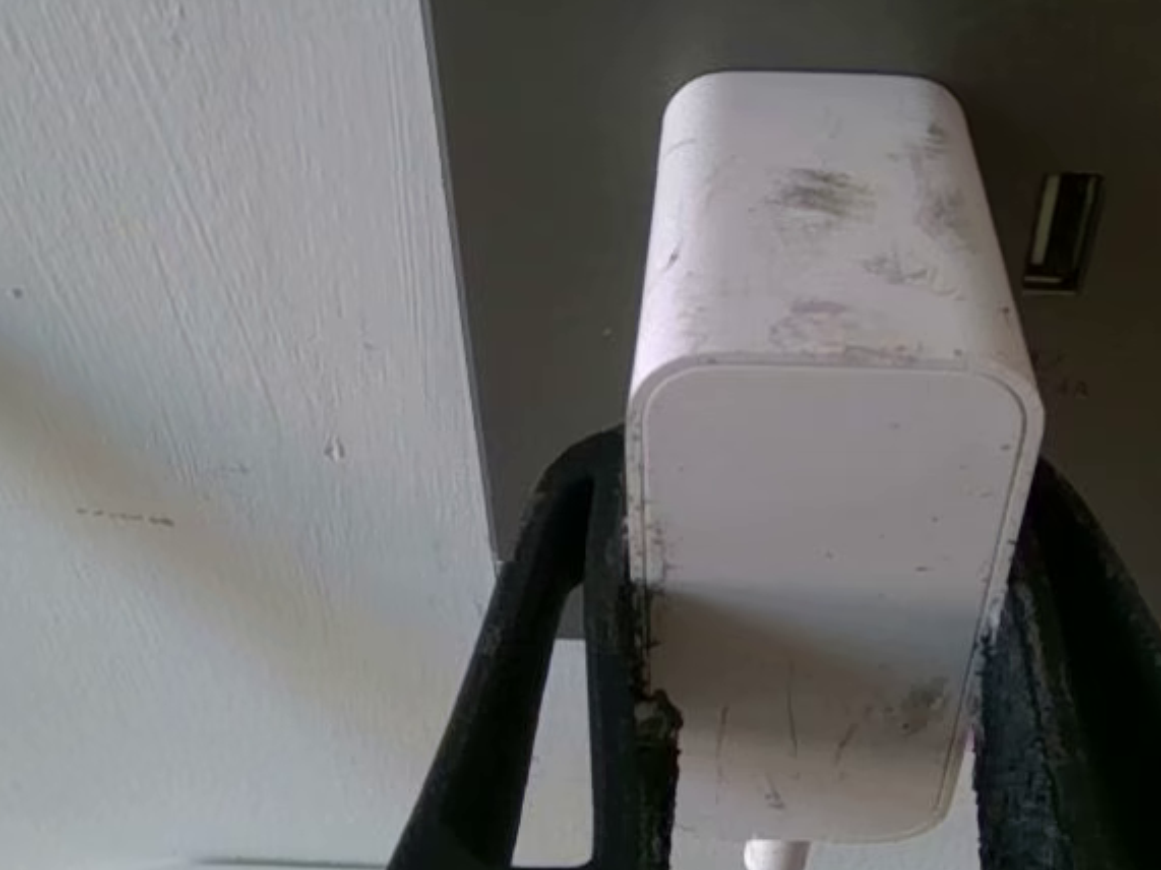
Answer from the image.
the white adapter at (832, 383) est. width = 3.0 cm
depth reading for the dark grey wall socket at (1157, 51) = 11.5 cm
